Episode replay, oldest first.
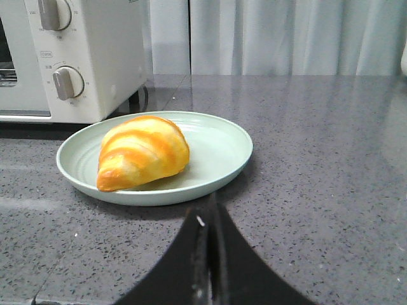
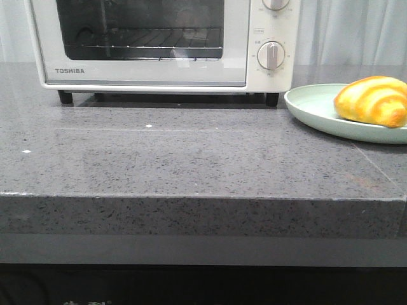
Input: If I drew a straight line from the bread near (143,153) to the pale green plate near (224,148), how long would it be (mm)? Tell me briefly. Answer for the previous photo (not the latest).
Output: Around 127 millimeters.
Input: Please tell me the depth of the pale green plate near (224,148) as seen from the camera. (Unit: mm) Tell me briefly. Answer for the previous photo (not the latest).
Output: I'd estimate 361 millimeters.
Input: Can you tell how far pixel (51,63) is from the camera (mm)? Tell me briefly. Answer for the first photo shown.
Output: Estimated at 357 millimeters.
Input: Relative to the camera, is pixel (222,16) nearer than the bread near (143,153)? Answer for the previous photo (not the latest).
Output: nope
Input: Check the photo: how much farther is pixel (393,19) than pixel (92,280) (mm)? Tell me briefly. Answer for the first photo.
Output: By about 452 millimeters.
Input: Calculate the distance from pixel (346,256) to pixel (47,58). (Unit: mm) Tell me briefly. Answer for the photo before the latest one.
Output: 352 millimeters
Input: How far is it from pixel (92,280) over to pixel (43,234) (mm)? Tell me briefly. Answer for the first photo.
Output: Roughly 68 millimeters.
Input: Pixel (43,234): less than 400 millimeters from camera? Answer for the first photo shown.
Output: yep
